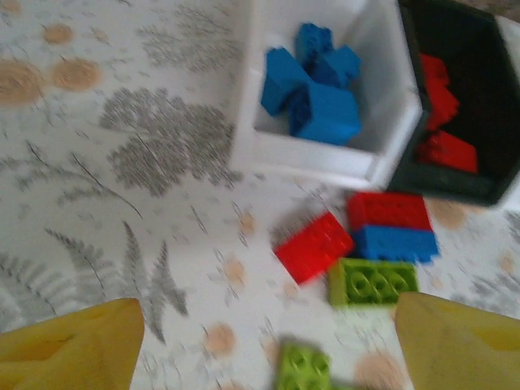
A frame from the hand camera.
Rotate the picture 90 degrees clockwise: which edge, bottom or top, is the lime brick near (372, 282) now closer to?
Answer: bottom
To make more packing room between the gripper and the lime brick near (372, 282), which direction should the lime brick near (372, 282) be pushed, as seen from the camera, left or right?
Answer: right
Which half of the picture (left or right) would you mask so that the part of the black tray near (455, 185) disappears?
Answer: right
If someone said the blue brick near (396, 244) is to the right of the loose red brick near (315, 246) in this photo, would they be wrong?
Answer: no
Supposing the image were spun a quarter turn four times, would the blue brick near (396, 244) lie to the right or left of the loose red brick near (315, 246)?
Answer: right
